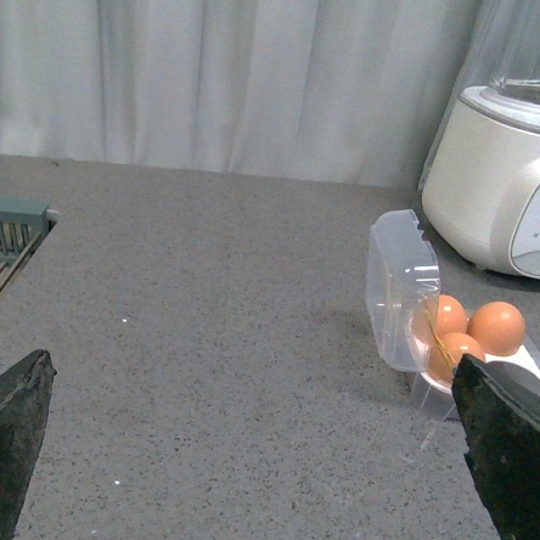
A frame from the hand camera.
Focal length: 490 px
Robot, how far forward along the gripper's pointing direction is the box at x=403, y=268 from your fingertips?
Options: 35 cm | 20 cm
20 cm
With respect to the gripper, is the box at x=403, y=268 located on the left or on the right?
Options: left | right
right
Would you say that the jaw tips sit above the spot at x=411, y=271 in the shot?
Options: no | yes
no
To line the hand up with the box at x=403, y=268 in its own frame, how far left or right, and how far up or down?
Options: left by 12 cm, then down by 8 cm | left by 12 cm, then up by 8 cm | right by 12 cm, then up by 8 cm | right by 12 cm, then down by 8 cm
right by 12 cm, then down by 8 cm
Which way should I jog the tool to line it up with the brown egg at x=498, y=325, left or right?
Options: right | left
right
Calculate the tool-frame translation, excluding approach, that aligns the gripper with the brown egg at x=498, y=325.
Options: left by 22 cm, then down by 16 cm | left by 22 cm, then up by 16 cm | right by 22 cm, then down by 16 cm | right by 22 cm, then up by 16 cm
right by 22 cm, then down by 16 cm
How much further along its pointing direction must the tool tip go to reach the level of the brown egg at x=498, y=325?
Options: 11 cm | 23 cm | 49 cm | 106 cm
23 cm
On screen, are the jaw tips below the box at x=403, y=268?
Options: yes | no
yes
